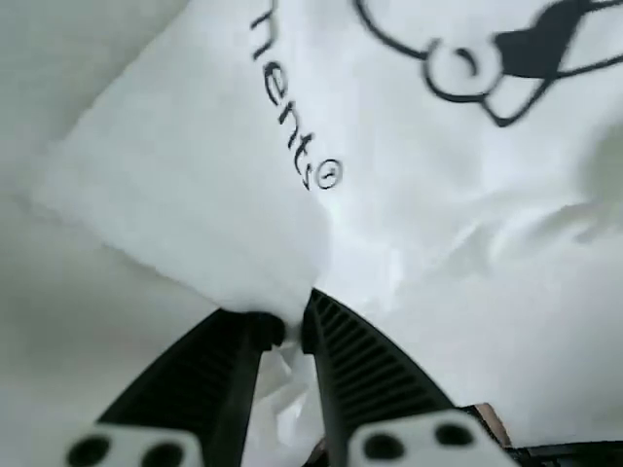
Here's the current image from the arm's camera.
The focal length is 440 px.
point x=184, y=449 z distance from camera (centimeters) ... 7.4
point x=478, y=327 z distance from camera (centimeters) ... 22.7
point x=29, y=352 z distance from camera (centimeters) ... 21.7
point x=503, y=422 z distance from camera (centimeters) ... 27.5
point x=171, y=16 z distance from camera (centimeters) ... 13.7
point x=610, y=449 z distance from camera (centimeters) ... 29.0
